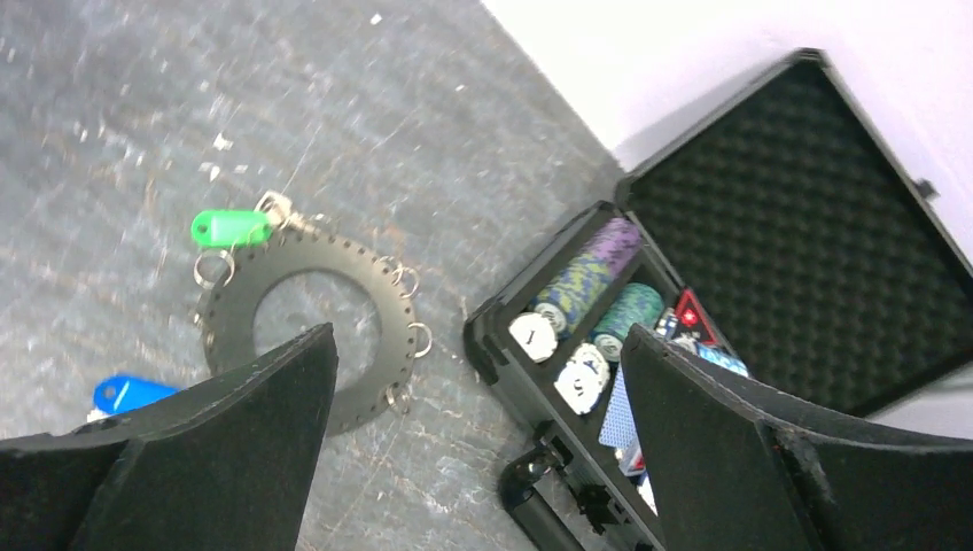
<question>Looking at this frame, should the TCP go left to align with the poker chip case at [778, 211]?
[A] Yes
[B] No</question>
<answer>B</answer>
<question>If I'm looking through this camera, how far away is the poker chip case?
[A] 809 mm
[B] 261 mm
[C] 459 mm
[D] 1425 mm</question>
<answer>C</answer>
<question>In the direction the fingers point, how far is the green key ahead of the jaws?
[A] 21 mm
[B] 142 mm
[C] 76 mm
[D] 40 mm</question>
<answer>B</answer>
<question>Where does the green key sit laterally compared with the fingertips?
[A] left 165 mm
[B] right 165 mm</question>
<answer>A</answer>
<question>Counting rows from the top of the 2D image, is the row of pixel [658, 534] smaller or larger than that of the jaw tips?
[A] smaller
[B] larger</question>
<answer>B</answer>
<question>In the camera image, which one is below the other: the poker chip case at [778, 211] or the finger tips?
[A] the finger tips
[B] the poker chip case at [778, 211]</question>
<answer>A</answer>
